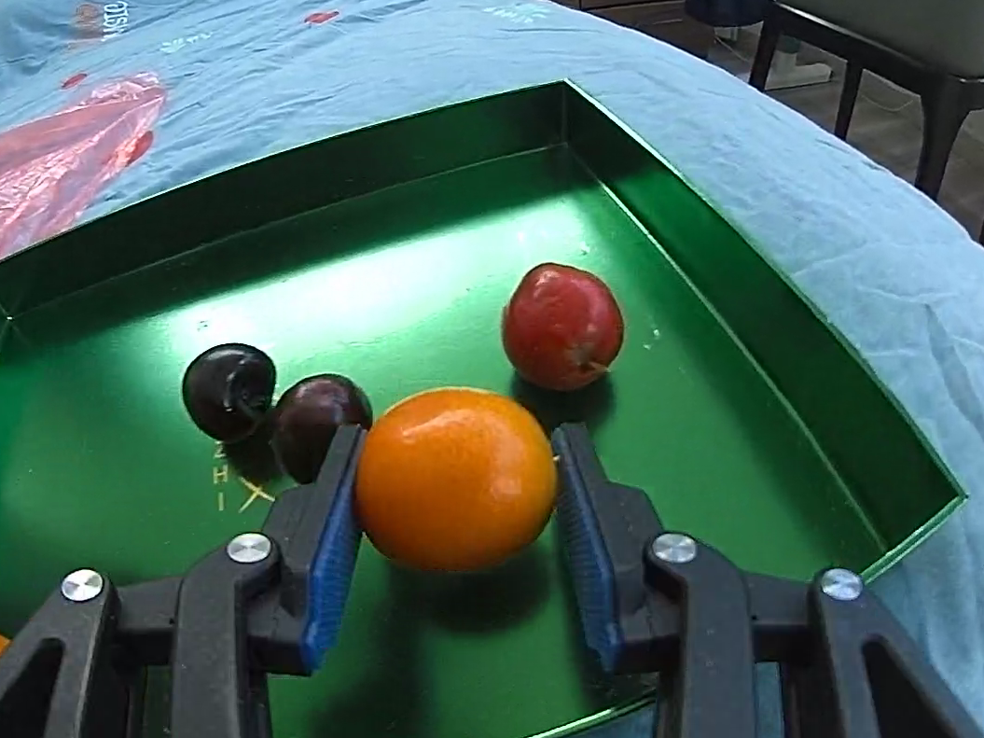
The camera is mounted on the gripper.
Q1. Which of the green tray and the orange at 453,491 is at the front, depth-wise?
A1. orange

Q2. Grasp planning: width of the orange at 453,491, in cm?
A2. 3.7

